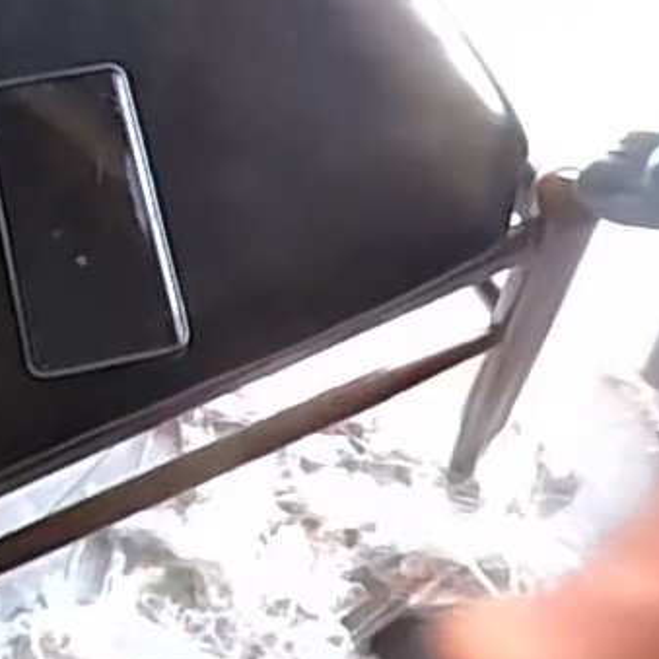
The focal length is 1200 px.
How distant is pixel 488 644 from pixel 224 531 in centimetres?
63.6

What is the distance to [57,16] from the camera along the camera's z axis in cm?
60.9

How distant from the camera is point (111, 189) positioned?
22.47 inches

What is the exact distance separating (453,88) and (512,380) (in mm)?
236

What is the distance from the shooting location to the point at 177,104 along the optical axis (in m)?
0.595

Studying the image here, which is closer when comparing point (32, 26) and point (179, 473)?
point (32, 26)

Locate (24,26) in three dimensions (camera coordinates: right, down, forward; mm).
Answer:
(-156, -155, 605)

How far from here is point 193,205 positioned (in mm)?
577

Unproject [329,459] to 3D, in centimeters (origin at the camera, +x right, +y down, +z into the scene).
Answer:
(0.0, 10.4, 95.9)

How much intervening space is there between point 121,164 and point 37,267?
67mm

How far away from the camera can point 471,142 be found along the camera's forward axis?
62.7 centimetres

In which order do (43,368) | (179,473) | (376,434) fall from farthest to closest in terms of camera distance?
(376,434) > (179,473) > (43,368)

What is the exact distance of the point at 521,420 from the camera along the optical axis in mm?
977

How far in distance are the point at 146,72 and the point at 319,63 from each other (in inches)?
3.46

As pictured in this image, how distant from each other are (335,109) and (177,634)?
44.8 centimetres

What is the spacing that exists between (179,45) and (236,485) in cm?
42.6

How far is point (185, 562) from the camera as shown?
0.907m

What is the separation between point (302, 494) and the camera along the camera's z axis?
37.03 inches

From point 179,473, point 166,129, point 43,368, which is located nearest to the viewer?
point 43,368

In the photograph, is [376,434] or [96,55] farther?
[376,434]

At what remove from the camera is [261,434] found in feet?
2.312

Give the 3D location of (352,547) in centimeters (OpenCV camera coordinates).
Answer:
(1.8, 16.7, 92.2)

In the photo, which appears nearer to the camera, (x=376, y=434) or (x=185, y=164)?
(x=185, y=164)
